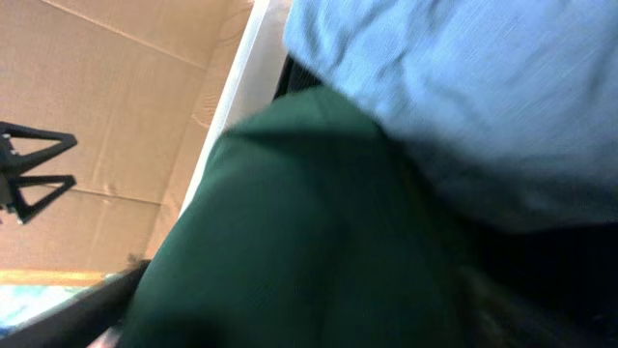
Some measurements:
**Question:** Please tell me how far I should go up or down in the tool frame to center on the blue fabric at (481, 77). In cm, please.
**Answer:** You'd move 5.7 cm up.

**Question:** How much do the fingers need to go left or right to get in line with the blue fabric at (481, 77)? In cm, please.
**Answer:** Around 5.7 cm to the right.

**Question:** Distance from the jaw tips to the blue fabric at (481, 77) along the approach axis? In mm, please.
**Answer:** 34 mm ahead.

